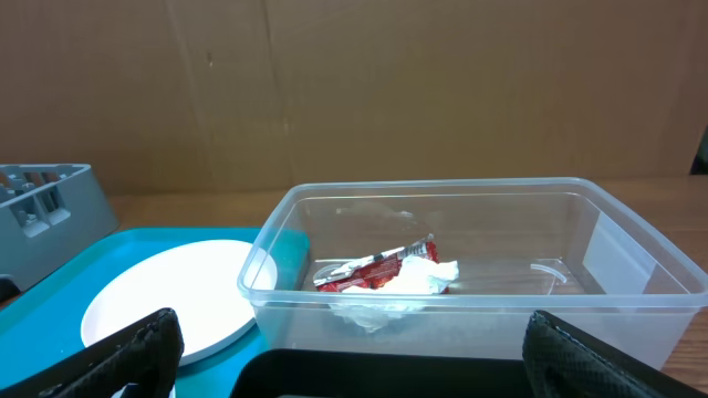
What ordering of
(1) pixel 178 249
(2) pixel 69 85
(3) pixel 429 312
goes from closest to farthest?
(3) pixel 429 312
(1) pixel 178 249
(2) pixel 69 85

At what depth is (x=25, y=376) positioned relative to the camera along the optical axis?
1.031ft

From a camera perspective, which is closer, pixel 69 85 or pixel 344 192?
pixel 344 192

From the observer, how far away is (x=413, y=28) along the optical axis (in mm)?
519

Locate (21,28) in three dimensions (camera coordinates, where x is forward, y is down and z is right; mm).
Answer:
(564, -268, -521)

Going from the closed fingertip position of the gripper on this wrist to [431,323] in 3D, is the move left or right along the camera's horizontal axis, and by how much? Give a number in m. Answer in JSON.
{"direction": "right", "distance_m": 0.057}

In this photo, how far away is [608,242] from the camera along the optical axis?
322 millimetres

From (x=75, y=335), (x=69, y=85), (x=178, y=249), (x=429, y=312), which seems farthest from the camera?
(x=69, y=85)

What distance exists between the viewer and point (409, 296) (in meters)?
0.236

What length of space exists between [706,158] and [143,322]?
2.615ft

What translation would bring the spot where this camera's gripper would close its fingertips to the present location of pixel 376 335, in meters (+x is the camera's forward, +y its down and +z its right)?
(0.166, 0.066, 0.019)

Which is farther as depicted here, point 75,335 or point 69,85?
point 69,85

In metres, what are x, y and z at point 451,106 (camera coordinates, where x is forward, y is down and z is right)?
(0.566, -0.143, 0.160)

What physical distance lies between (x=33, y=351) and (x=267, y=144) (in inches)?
15.74

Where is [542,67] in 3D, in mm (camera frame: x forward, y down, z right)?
(529, -192, 285)

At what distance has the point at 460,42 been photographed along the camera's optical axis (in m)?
0.522

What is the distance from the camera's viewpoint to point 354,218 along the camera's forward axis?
411mm

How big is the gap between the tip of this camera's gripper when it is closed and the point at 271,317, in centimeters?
18.7

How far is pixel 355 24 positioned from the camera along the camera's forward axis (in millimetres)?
523

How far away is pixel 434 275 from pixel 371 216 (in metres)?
0.097

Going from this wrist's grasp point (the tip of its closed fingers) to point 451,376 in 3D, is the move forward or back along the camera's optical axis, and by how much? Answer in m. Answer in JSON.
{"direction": "forward", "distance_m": 0.156}

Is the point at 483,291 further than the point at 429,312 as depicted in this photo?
Yes

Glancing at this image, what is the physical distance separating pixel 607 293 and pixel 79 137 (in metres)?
0.815

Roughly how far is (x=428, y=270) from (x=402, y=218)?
0.229 feet

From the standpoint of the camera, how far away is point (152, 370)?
8.2cm

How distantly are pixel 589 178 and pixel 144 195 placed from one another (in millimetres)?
802

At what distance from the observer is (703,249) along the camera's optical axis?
41.1 centimetres
